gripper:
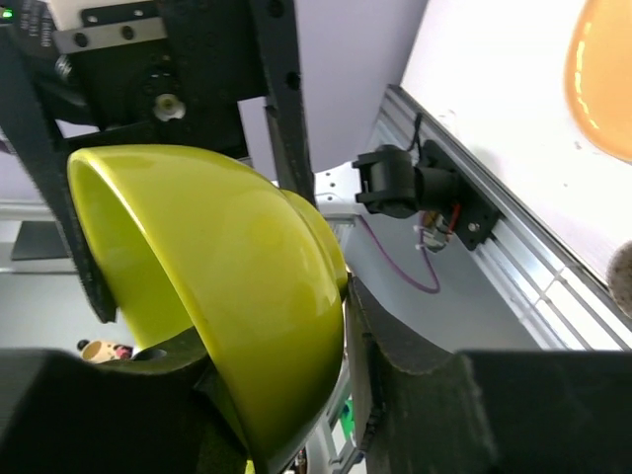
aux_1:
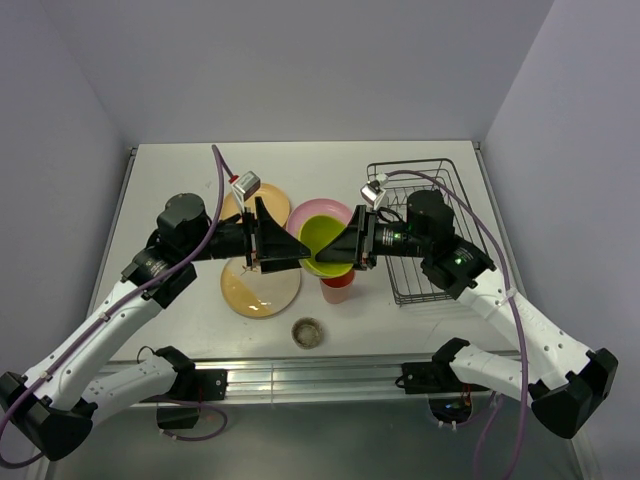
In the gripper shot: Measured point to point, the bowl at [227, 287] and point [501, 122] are 50 cm apart.
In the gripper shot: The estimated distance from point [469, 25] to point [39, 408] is 64 cm.
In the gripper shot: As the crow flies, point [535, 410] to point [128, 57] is 20 cm.
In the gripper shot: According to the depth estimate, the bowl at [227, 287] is 8 cm from the camera.
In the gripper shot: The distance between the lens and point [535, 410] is 3 cm.
